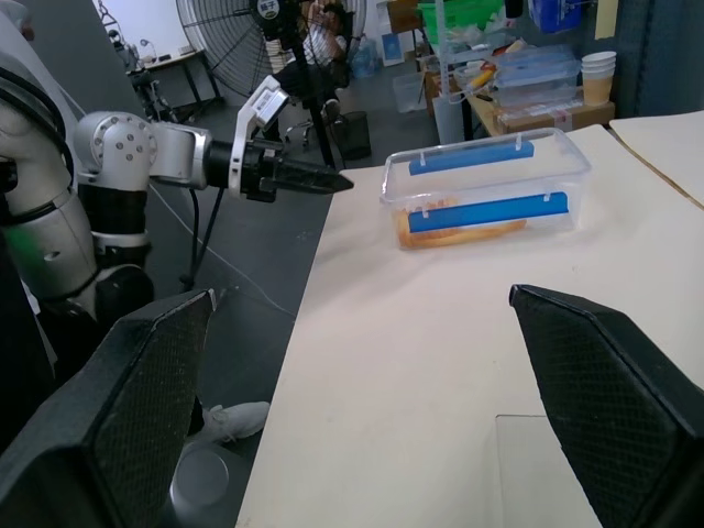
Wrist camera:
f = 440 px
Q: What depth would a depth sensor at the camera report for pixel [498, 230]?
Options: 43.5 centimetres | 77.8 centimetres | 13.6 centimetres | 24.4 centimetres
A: 43.5 centimetres
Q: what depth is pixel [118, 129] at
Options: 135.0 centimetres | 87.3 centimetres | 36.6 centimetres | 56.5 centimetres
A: 36.6 centimetres
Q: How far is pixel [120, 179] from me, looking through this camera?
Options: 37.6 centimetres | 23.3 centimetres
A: 37.6 centimetres
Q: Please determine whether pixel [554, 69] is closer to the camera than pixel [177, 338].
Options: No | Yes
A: No
